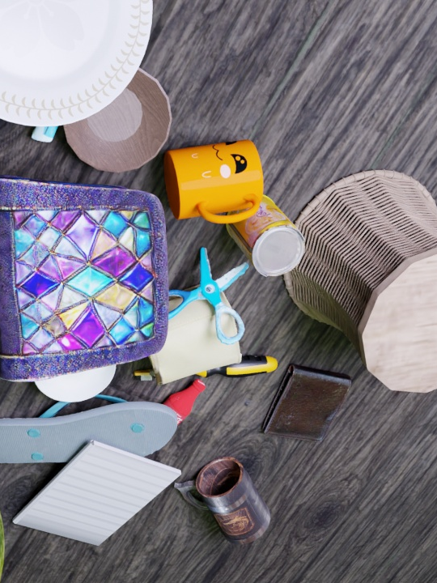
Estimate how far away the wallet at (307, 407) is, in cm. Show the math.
Edge pixels: (321, 369), (291, 437)
True size ≈ 10.8 cm
Size in pixels = √((321 − 291)² + (437 − 369)²) = 74 px
Focal length ≈ 740 px
Distance from the camera = focal length × true size / size in pixels = 740 × 10.8 / 74 = 108.0 cm
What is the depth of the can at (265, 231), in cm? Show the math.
Edge pixels: (250, 216), (293, 269)
True size ≈ 8.0 cm
Size in pixels = √((293 − 250)² + (269 − 216)²) = 68 px
Distance from the camera = focal length × true size / size in pixels = 740 × 8.0 / 68 = 87.1 cm
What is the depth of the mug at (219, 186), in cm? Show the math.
Edge pixels: (164, 181), (263, 181)
True size ≈ 11.1 cm
Size in pixels = 263 − 164 = 99 px
Distance from the camera = focal length × true size / size in pixels = 740 × 11.1 / 99 = 83.0 cm
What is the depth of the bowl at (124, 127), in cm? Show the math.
Edge pixels: (82, 161), (168, 96)
True size ≈ 11.6 cm
Size in pixels = √((168 − 82)² + (161 − 96)²) = 108 px
Distance from the camera = focal length × true size / size in pixels = 740 × 11.6 / 108 = 79.5 cm
